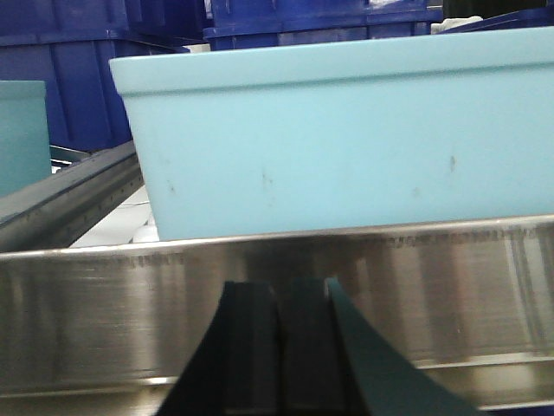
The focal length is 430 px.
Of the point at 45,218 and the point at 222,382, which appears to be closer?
the point at 222,382

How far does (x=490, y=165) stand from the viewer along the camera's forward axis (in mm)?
228

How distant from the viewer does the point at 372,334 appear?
0.279ft

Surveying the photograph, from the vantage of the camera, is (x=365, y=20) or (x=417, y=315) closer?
(x=417, y=315)

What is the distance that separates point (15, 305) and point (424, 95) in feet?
0.730

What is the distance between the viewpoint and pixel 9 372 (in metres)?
0.207

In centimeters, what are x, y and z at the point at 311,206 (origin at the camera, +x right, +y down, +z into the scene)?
(1.9, 0.7, 23.1)

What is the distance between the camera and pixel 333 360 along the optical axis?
0.081 meters

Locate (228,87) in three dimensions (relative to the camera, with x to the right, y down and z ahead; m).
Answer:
(-0.024, -0.052, 0.209)

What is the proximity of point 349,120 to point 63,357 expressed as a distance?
7.14 inches

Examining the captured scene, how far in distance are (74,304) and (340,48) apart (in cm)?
17.4

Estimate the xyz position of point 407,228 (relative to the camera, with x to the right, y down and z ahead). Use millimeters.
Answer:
(64, 17, 211)

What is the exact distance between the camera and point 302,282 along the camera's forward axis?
113 millimetres

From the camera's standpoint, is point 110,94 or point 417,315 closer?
point 417,315

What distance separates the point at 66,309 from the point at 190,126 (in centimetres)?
10.7

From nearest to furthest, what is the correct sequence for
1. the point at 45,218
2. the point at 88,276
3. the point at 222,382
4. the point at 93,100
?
1. the point at 222,382
2. the point at 88,276
3. the point at 45,218
4. the point at 93,100

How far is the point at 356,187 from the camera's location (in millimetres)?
228

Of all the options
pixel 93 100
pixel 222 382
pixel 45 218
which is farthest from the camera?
pixel 93 100

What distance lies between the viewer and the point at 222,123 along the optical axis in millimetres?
216

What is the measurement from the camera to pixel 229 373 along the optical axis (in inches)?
2.95

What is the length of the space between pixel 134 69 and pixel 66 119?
50.4 cm

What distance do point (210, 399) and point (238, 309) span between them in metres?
0.028

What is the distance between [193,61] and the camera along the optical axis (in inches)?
7.81
